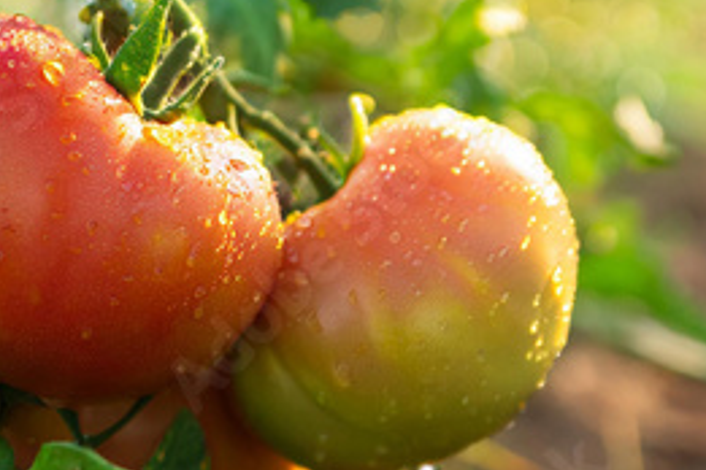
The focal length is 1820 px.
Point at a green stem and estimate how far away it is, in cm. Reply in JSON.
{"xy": [285, 139], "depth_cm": 37.9}
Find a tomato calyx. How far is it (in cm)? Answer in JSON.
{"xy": [158, 66], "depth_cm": 33.8}
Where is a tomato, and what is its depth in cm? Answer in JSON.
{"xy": [60, 214], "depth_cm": 32.2}
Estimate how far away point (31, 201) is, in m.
0.321
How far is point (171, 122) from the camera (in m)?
0.341
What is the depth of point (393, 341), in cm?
36.1
